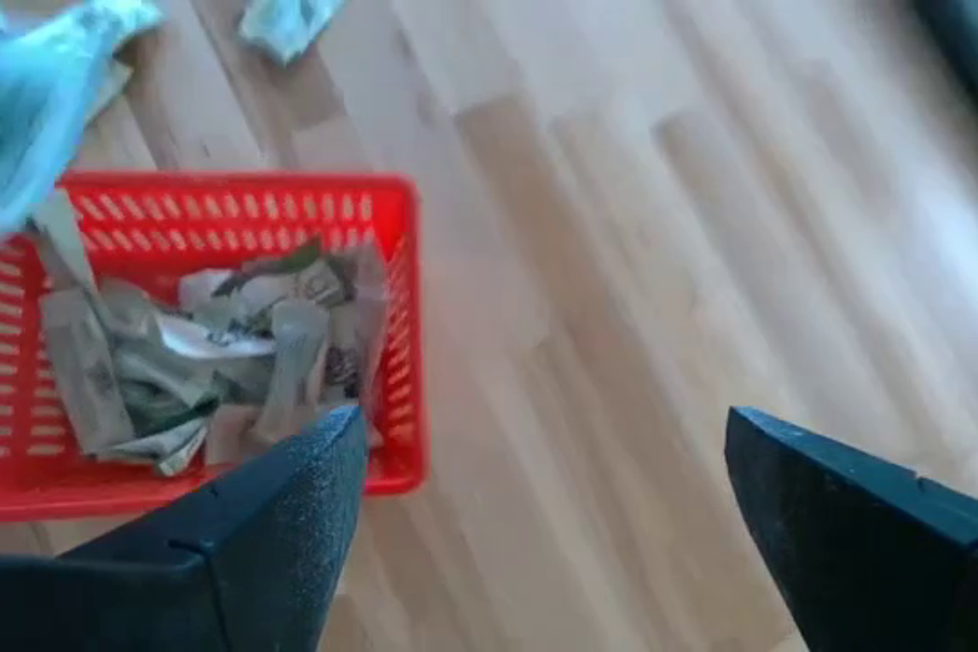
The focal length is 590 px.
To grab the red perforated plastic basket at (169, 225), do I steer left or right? Compared with the jaws, the red perforated plastic basket is off to the left.
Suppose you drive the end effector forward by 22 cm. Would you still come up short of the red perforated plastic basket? No.
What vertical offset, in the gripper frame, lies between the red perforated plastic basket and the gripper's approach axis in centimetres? Viewed through the wrist-mounted camera, the red perforated plastic basket is displaced vertically from the gripper's boresight by 1.3 cm up.
